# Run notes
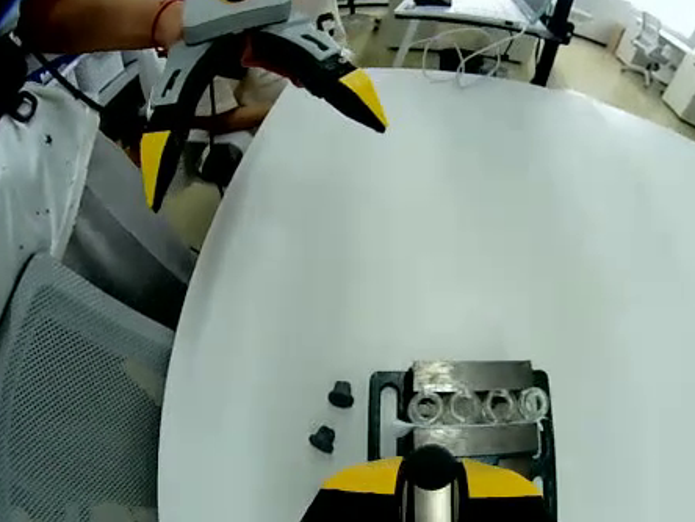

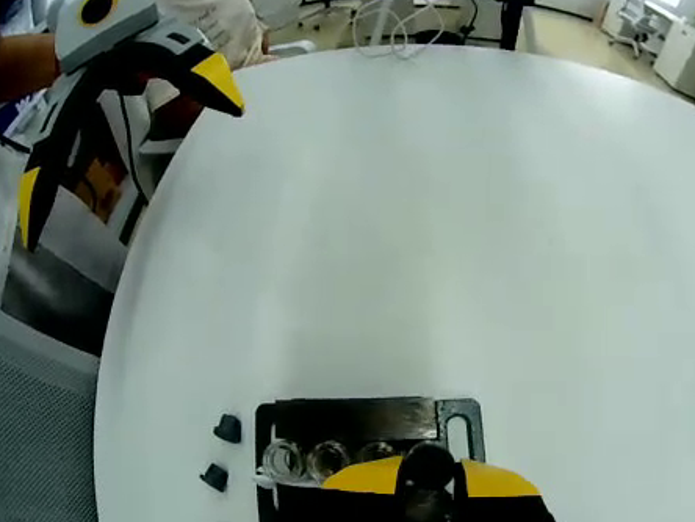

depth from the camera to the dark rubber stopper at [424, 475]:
107 millimeters
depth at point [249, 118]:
380 millimeters
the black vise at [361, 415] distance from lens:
145 millimeters
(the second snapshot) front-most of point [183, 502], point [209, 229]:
Point [183, 502]
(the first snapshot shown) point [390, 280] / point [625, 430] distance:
246 millimeters
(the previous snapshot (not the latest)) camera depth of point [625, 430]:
175 millimeters
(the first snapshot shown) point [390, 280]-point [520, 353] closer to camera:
Point [520, 353]
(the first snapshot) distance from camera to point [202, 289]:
298 millimeters
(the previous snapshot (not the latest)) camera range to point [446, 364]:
191 millimeters
